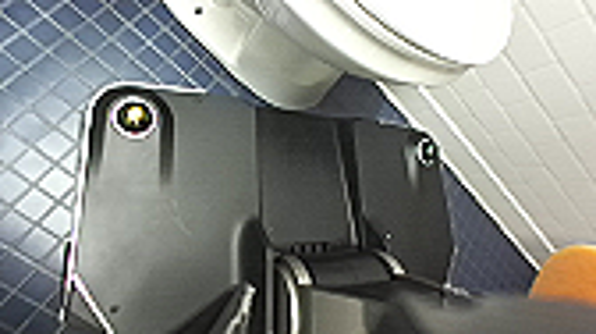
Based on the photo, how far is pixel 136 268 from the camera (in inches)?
15.00

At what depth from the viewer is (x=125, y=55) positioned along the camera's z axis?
0.650 meters

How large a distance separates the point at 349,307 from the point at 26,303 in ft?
1.846

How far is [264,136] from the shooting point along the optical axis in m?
0.551

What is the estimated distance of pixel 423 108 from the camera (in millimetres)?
1046

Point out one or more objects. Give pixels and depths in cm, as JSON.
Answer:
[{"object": "blue floor", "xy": [40, 133], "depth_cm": 57.6}]

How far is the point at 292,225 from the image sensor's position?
1.700 ft

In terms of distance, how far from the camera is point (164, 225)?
0.408 meters

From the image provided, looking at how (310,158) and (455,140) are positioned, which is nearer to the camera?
(310,158)

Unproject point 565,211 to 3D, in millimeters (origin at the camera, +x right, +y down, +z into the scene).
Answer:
(927, 121, 1074)

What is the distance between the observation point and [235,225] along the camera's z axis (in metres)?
0.447

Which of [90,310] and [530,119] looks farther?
[530,119]

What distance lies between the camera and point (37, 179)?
22.24 inches

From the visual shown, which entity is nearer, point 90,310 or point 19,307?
point 90,310

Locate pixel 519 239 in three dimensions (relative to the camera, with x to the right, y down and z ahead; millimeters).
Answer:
(862, 244, 1205)

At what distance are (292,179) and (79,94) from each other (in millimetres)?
447

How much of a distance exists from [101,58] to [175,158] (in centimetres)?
36.2

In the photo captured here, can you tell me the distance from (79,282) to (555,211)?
1.357 metres
